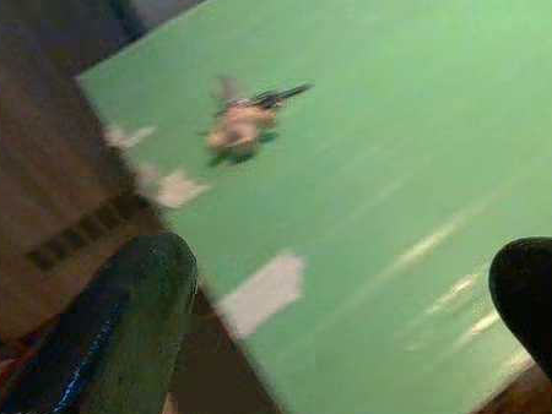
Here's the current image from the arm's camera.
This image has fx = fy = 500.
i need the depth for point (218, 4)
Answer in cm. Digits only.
61.6

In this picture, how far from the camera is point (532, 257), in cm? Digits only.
8.5

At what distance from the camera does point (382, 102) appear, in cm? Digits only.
37.0

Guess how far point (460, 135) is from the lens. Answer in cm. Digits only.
31.7

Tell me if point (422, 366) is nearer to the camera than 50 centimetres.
Yes

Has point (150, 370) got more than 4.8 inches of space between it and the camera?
No

